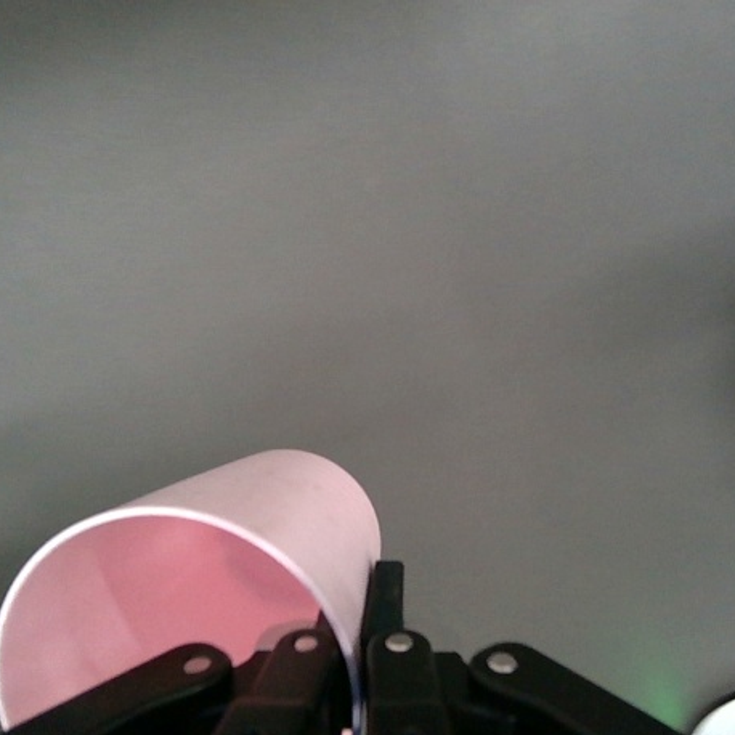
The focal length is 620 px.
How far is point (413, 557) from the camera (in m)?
0.53
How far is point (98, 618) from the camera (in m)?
0.16
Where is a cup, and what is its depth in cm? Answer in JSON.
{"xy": [228, 560], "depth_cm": 20.0}
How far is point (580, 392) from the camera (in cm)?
47.8
